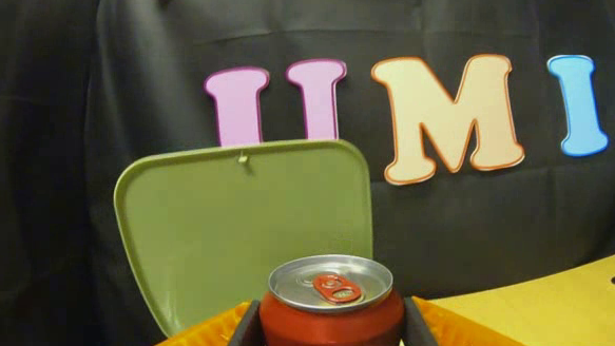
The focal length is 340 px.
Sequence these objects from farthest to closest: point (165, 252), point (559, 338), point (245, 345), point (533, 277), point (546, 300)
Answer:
point (533, 277)
point (546, 300)
point (559, 338)
point (165, 252)
point (245, 345)

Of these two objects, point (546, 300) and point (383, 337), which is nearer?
point (383, 337)

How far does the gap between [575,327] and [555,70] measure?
2.147ft

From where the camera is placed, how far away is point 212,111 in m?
0.678

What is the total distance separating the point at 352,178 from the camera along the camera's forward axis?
0.228 m

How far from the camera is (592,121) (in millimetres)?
594

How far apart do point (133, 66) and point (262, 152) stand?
66.2 cm

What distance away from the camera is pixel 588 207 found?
633mm

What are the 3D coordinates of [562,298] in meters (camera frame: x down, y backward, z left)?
(0.336, -0.536, -0.558)

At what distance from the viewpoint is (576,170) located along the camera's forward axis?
62.6 centimetres

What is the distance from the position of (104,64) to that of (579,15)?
1229 mm

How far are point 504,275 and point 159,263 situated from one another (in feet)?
2.598

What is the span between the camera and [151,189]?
19.9cm

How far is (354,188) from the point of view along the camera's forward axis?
0.755 ft

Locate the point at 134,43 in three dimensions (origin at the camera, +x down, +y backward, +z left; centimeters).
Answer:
(-34.0, -66.8, 42.4)

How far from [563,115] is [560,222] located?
0.997ft

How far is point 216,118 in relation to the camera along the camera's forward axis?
2.231ft

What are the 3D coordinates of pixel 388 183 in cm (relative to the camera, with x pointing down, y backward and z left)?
(2.5, -67.5, -16.8)

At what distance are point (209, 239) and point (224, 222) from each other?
0.060 ft

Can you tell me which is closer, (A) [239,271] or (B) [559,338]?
(A) [239,271]

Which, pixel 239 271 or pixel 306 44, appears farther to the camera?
pixel 306 44

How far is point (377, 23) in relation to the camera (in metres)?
0.629

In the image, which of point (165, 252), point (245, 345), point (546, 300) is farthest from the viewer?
point (546, 300)
